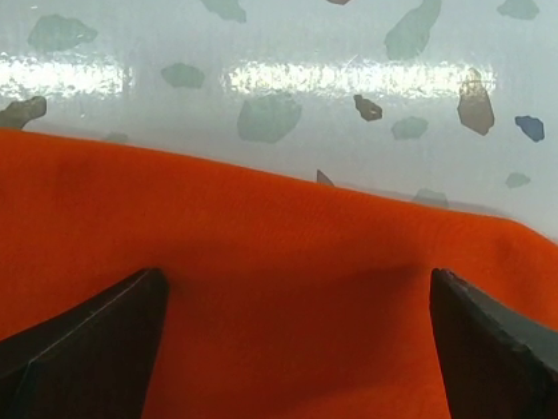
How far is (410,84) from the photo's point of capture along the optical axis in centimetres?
15.6

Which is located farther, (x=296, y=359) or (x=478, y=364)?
(x=296, y=359)

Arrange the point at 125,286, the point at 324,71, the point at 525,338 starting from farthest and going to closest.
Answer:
the point at 324,71, the point at 125,286, the point at 525,338

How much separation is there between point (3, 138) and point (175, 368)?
79mm

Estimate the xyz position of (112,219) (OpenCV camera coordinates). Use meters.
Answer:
(-0.046, 0.003, 0.149)

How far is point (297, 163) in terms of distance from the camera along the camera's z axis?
0.512 ft

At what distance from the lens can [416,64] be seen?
0.15m

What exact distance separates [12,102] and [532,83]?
0.15 metres

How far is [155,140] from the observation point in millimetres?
151

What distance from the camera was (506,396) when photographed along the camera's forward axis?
87mm

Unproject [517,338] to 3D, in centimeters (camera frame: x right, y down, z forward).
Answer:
(4.3, 2.3, 9.0)

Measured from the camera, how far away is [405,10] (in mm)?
153

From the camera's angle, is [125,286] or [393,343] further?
[393,343]

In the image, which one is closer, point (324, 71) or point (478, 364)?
point (478, 364)

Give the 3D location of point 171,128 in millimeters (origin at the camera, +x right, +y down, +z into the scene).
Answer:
(-31, -23, 151)

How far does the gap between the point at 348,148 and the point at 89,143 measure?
0.242 ft

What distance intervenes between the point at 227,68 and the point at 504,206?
0.10m

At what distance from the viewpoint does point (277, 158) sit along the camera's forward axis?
0.15 m

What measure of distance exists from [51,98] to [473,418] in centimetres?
13.3

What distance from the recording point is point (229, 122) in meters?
0.15

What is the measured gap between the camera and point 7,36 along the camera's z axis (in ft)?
0.47

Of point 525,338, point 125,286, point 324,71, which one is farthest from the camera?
point 324,71

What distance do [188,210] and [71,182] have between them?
3.2cm
